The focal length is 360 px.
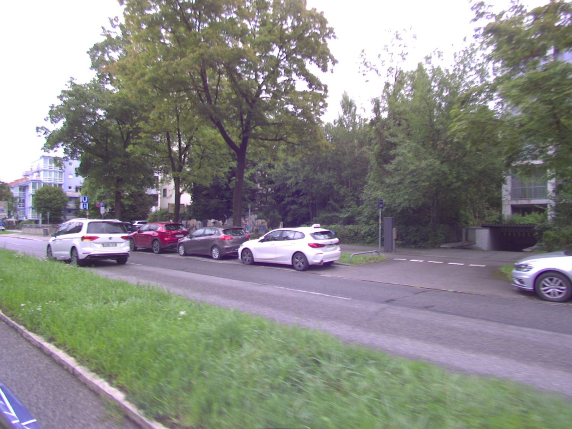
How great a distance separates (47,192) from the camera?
77656mm

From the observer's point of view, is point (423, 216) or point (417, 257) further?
point (423, 216)

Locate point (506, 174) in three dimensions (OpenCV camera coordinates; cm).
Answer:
(1017, -179, 1651)

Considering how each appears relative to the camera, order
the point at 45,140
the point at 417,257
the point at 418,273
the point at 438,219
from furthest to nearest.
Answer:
the point at 45,140
the point at 438,219
the point at 417,257
the point at 418,273

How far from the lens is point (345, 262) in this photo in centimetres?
1358

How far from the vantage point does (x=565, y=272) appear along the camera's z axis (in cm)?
771

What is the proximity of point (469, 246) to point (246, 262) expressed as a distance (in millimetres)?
14088

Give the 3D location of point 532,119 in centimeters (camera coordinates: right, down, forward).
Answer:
(683, -255, 995)

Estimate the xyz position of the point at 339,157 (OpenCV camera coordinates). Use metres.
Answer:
(5.02, -5.19, 33.67)

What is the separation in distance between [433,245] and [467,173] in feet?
15.1

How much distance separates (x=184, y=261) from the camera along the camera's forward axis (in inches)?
584

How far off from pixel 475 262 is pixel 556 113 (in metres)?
5.39

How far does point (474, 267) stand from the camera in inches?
470

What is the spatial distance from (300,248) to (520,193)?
1036 inches

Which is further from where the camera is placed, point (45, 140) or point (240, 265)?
point (45, 140)

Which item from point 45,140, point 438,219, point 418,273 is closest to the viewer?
point 418,273

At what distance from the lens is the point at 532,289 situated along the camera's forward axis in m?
7.98

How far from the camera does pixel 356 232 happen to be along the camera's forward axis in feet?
72.4

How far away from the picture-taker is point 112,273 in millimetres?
10820

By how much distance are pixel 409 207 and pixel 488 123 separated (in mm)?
9925

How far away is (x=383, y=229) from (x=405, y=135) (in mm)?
5390

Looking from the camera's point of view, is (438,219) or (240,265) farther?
(438,219)

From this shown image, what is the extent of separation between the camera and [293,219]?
38625 millimetres
